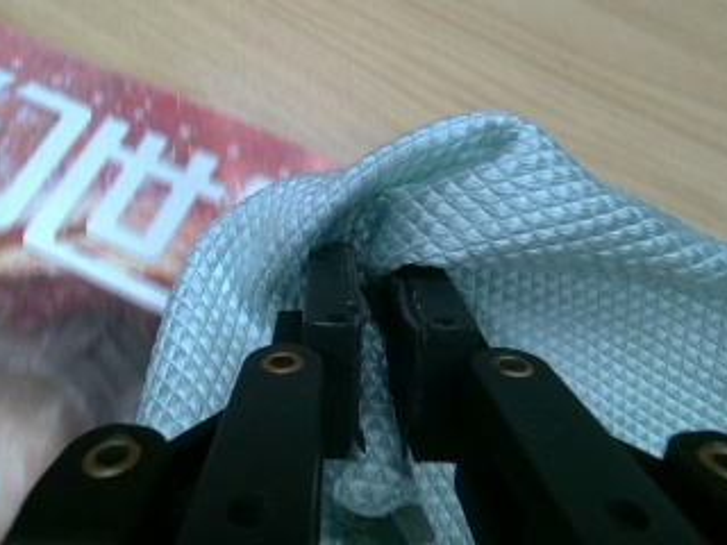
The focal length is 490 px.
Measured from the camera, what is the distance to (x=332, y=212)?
0.092 m

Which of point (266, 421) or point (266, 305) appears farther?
point (266, 305)

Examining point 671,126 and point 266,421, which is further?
point 671,126

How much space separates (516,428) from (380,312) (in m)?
0.042

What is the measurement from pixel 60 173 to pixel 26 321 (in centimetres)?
4.0

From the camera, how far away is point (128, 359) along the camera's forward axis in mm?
113

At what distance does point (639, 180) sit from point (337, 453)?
11.8 centimetres

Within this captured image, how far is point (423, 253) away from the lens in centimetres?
9.5

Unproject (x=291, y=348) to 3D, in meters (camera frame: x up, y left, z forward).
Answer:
(-0.012, 0.011, 0.075)

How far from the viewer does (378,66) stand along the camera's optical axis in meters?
0.149

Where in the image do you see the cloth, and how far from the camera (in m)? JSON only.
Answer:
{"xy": [548, 262], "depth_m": 0.096}

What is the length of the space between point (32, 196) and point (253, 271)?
0.074 meters

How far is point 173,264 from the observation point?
0.121 m

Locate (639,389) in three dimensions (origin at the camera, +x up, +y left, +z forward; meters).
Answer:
(-0.023, -0.055, 0.103)

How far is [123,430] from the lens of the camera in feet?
0.199

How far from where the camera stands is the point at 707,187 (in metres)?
0.145

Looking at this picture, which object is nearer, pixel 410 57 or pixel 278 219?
pixel 278 219

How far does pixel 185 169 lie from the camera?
0.130 metres
